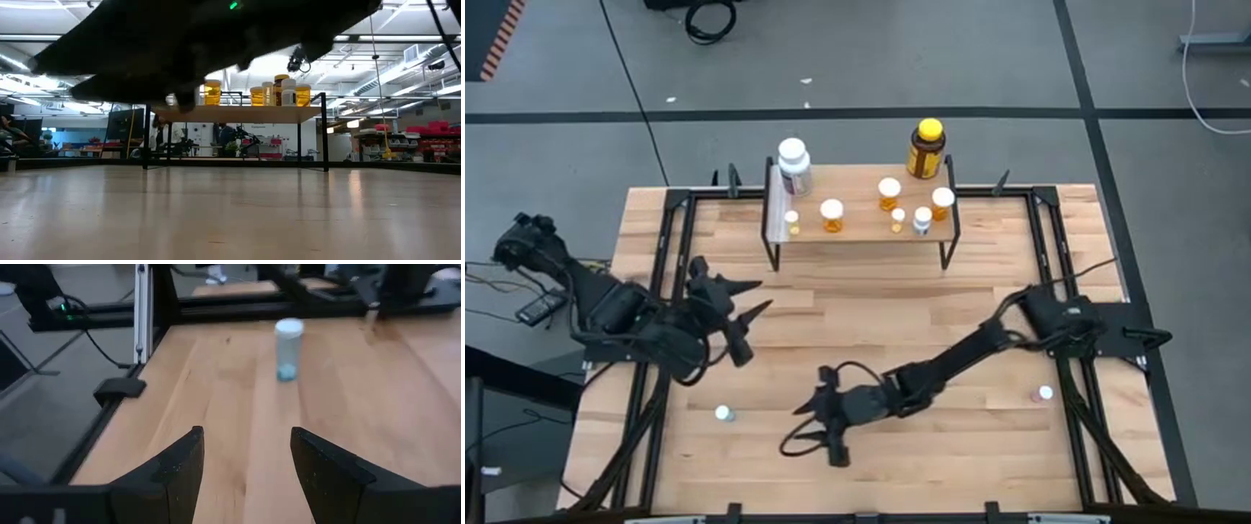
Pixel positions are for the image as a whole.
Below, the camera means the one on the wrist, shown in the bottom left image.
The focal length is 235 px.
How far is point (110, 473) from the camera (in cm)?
19.9
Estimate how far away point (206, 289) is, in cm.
45.5
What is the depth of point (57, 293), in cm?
41.6
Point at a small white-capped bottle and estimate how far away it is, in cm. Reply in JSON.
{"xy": [289, 349], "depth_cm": 23.1}
